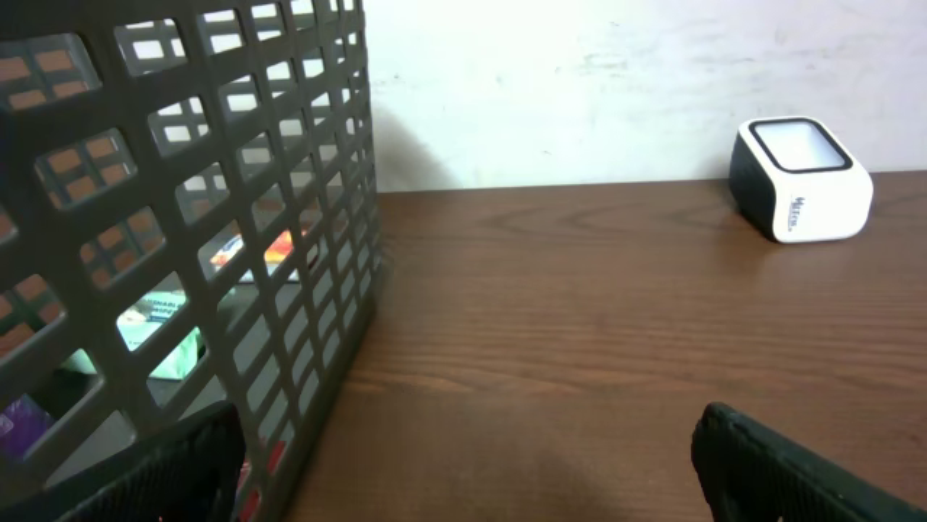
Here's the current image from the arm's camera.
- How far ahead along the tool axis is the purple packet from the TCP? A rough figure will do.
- 5 inches
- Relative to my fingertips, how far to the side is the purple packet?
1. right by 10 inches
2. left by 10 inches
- 2
